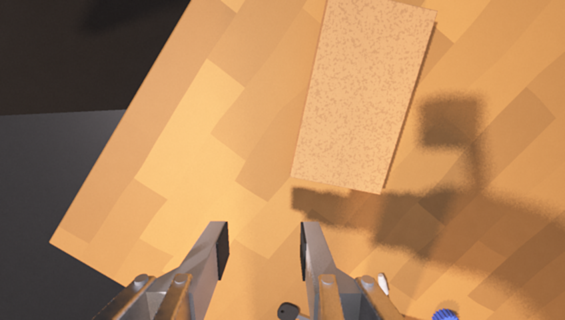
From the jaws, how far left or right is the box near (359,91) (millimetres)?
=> Right by 69 mm
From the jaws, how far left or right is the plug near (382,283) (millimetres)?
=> Right by 111 mm
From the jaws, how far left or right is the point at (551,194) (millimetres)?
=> Right by 262 mm
